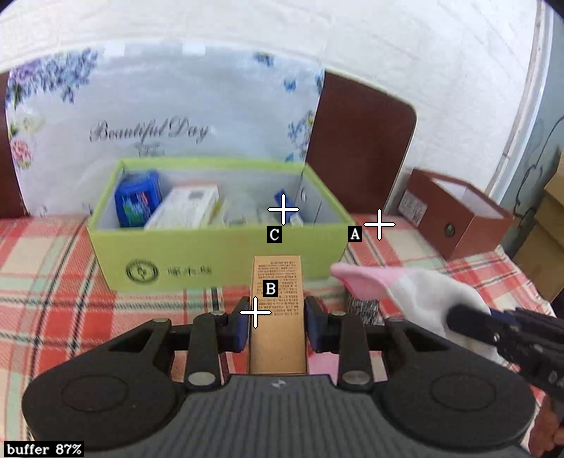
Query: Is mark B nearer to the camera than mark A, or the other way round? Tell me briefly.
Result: Mark B is closest.
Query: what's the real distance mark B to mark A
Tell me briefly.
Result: 40.4 cm
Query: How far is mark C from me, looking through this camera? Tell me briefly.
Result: Roughly 36.8 cm from the viewpoint.
